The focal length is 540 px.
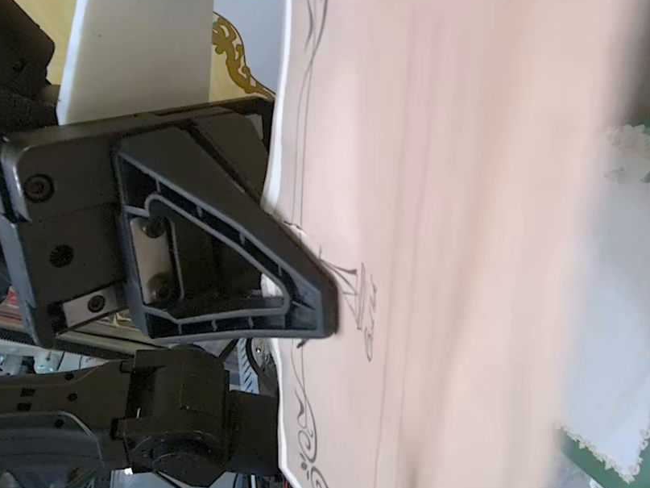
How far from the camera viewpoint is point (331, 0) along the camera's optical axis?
0.114 metres

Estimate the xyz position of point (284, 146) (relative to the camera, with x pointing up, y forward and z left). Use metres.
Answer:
(0.022, 0.134, 0.009)

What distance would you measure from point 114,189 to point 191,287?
3.3 cm

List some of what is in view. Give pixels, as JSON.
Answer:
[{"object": "sheet", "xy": [459, 164]}]

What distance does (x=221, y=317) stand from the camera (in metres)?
0.153

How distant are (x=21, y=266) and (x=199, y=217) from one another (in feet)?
0.178

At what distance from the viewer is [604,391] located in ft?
0.861

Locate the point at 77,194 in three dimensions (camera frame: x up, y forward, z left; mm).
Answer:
(13, 153, 66)

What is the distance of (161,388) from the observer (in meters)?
0.400

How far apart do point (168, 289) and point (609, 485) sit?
0.724ft

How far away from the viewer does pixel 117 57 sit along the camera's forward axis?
0.157m

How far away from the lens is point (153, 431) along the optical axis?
1.259ft

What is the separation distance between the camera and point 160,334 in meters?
0.167

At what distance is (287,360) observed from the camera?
158mm
